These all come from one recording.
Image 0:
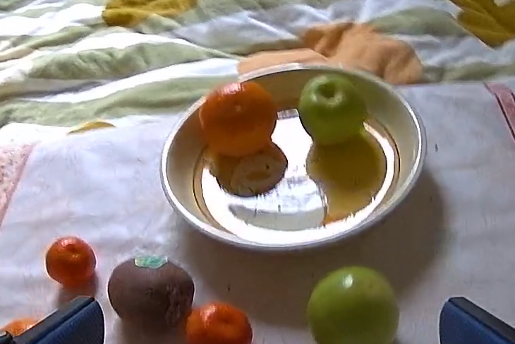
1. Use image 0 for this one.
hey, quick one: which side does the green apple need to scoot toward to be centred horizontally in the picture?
Left
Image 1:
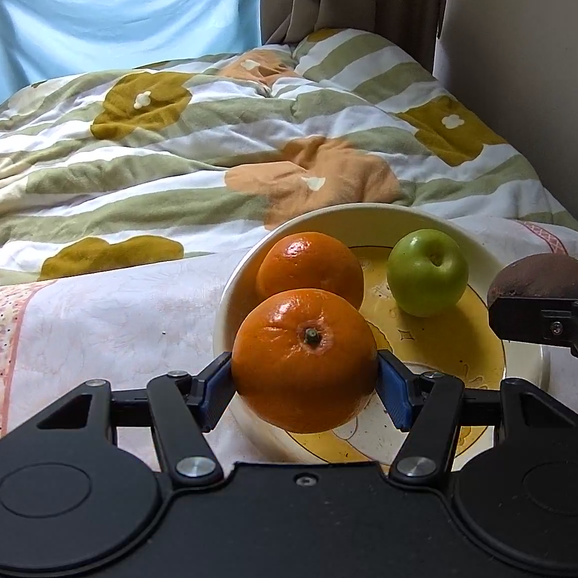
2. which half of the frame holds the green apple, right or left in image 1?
Right
